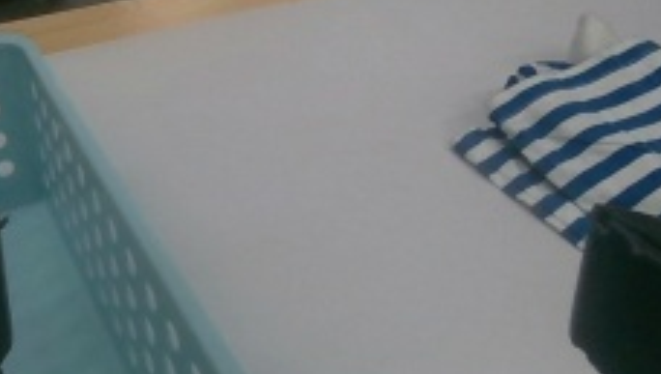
camera-to-spot at (13,210) distance	27 centimeters
the spot at (294,175) distance to camera	33 centimeters
farther one between the spot at (604,76) and the spot at (169,7)	the spot at (169,7)
d_depth(the spot at (505,59), the spot at (540,262))	14 centimeters
